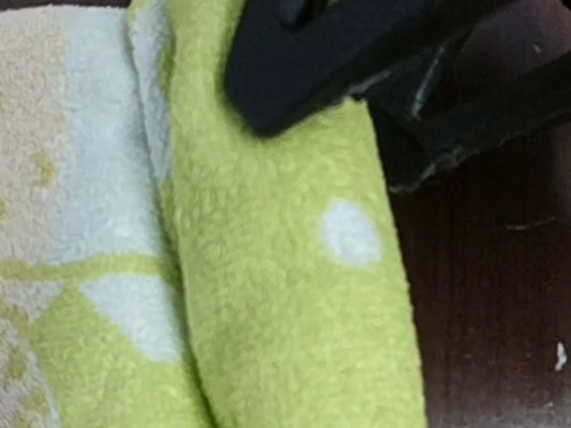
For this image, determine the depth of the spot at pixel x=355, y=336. 0.069 meters from the camera.
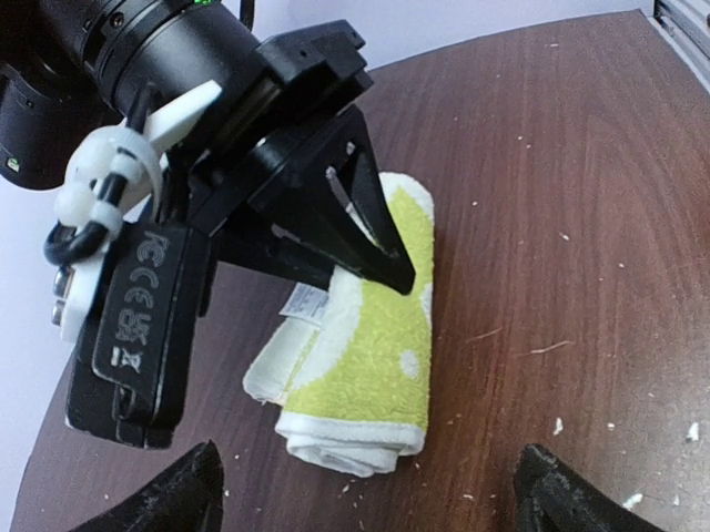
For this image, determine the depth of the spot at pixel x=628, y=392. 0.110 meters from the camera.
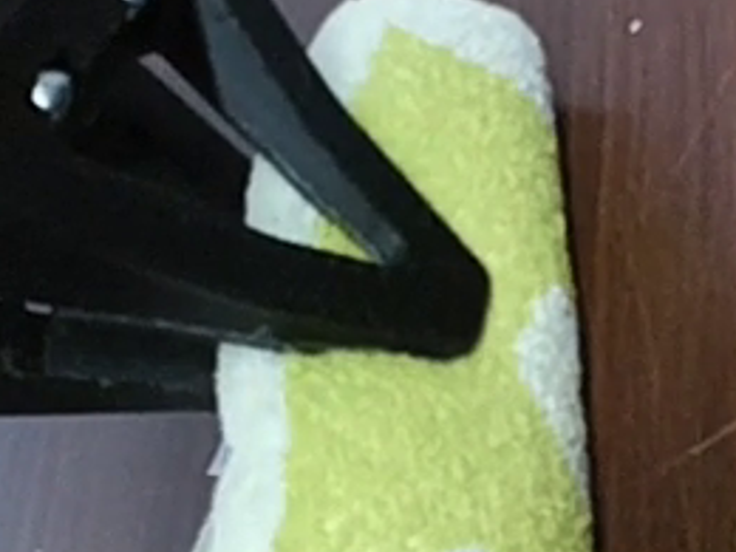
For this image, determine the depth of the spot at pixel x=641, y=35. 0.165 meters from the camera.
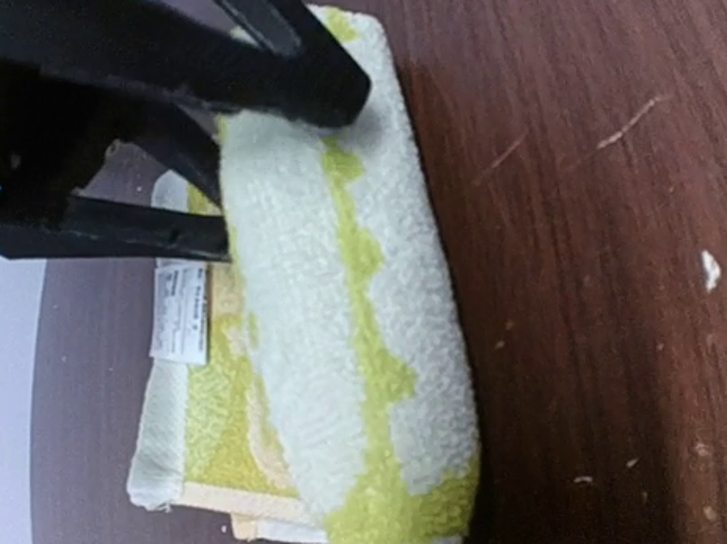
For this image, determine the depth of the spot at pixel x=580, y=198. 0.095 meters from the camera.
